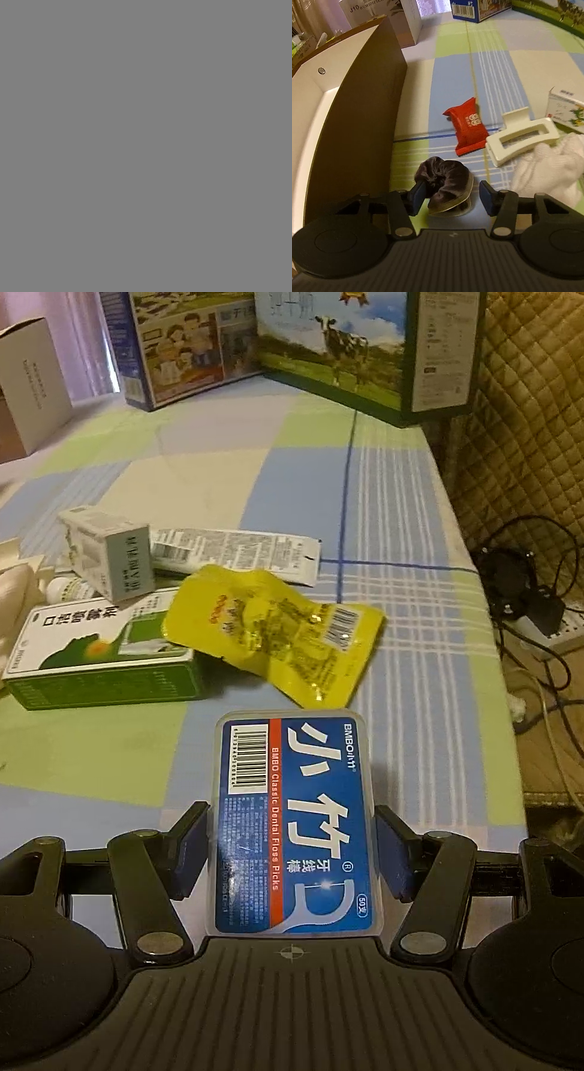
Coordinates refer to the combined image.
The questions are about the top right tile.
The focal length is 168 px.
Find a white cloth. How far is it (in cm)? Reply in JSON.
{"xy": [550, 166], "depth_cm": 12.4}
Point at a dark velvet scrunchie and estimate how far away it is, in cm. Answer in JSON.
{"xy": [445, 180], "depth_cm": 14.5}
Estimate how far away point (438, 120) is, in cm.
22.6
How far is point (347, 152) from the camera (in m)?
0.12
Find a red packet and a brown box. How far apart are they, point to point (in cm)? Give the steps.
Red packet: pixel (469, 126), depth ≈ 19.2 cm
Brown box: pixel (352, 126), depth ≈ 12.9 cm
Gap in the image plane ≈ 10.8 cm
Depth gap = 19.2 - 12.9 = 6.3 cm
Distance = √(gap in the image plane² + depth gap²) = √(10.8² + 6.3²) = 12.5 cm
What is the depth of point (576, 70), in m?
0.24
